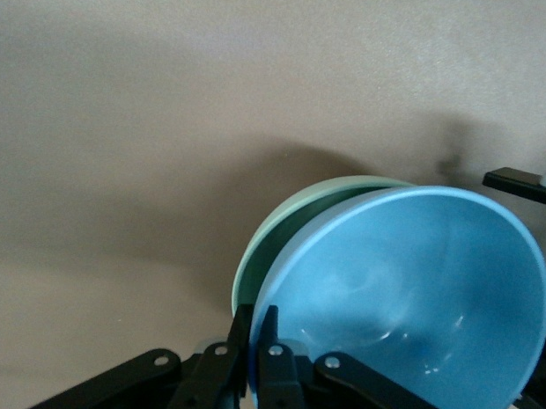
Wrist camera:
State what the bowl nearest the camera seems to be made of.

Smooth, shiny plastic

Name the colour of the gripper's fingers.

Black

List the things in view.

A light blue bowl, a pale green bowl behind it, black gripper parts and a plain pale surface are in view.

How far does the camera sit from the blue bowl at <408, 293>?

approximately 179 mm

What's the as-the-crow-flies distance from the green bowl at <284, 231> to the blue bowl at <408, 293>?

approximately 75 mm

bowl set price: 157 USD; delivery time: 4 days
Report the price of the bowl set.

The bowl set is priced at 157 USD.

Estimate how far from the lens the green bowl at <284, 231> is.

approximately 167 mm

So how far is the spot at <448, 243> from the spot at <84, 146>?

approximately 201 mm

